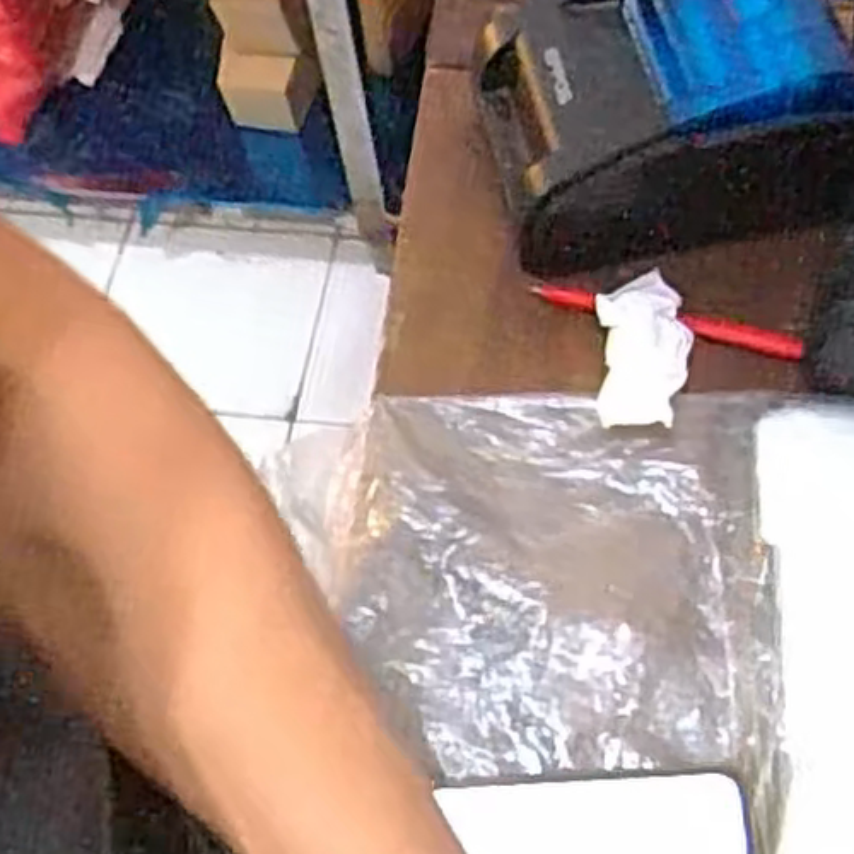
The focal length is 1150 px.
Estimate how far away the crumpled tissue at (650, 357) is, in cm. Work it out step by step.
Opposite edges: (648, 270), (648, 425)
Actual span: about 7.6 cm
Apparent span = 425 - 270 = 155 px
Distance = focal length * actual span / apparent span = 1150 * 7.6 / 155 = 56.4 cm
